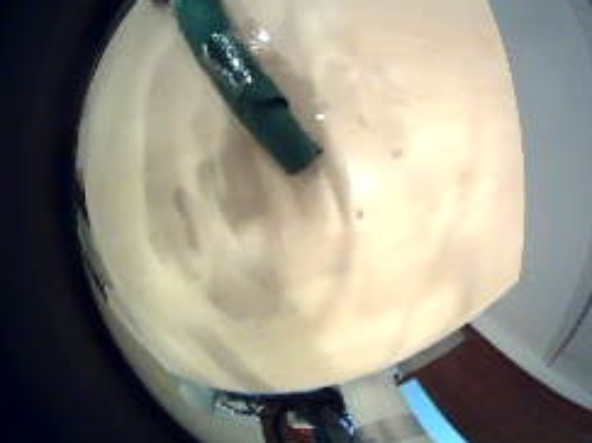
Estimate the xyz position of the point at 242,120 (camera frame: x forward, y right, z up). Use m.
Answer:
(0.123, -0.042, 0.064)

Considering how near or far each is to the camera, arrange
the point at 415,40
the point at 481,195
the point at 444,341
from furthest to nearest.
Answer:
the point at 444,341, the point at 481,195, the point at 415,40

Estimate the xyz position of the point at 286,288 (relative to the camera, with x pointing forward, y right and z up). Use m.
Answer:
(0.190, -0.013, -0.064)

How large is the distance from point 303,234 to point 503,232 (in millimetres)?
266

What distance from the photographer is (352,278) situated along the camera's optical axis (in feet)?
0.59

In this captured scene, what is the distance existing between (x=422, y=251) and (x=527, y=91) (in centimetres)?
72.2

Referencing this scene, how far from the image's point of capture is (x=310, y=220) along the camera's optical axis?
0.541ft

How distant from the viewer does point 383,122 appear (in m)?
0.13

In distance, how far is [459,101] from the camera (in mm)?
105

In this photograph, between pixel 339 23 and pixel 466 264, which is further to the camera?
pixel 466 264

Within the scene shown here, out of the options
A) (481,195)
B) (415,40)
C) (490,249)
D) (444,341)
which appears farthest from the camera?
(444,341)

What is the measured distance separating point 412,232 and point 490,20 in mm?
328

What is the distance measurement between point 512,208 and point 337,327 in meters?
0.29

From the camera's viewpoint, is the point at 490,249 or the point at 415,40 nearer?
the point at 415,40

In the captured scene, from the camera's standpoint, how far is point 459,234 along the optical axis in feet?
0.50

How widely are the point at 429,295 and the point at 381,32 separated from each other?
0.987 feet

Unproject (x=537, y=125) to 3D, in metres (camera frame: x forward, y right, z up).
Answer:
(0.162, 0.735, 0.289)

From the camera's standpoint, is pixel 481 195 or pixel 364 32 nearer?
pixel 364 32

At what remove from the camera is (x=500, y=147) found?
0.355 feet

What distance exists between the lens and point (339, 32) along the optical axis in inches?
4.33

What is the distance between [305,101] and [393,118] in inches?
3.05

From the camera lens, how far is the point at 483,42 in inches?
2.59

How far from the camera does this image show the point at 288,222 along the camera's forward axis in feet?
0.55
